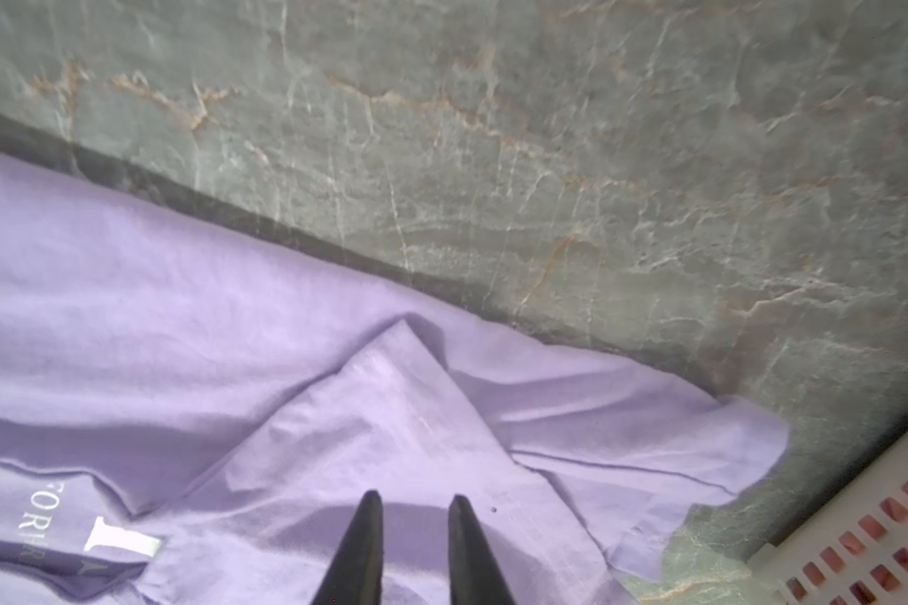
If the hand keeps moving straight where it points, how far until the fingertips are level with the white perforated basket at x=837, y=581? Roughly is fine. 3 centimeters
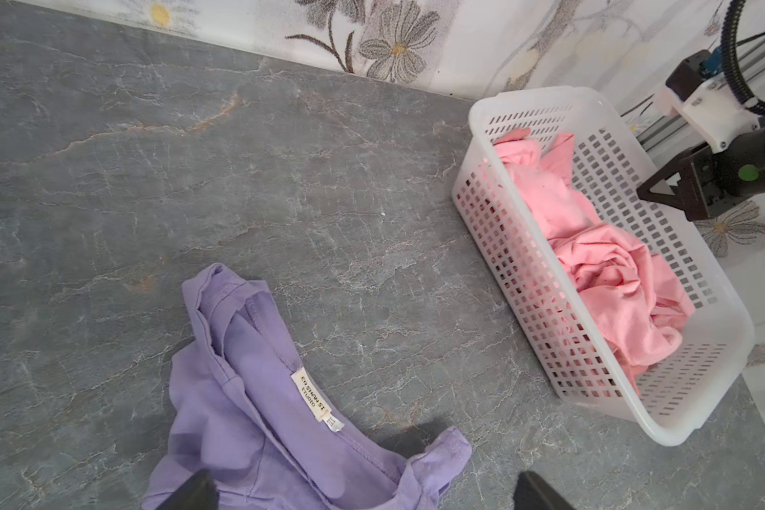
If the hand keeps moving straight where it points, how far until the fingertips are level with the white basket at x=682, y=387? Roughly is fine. 22 centimeters
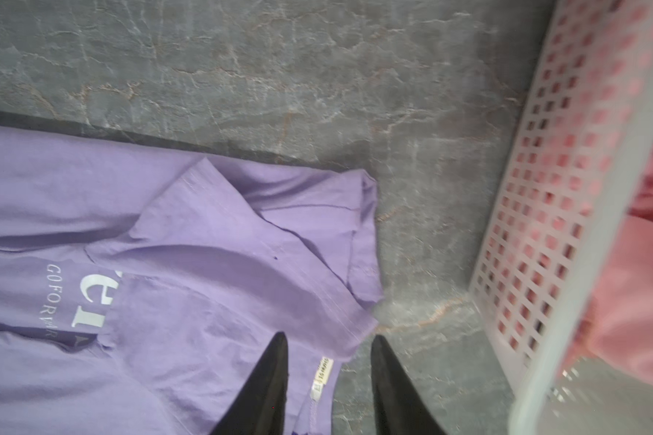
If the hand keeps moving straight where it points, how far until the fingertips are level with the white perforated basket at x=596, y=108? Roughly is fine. 7 centimeters
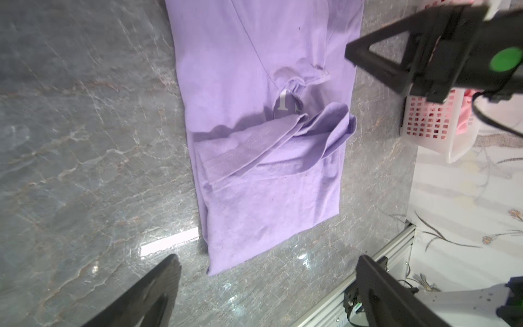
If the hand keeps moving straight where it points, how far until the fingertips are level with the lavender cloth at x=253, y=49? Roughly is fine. 18 centimeters
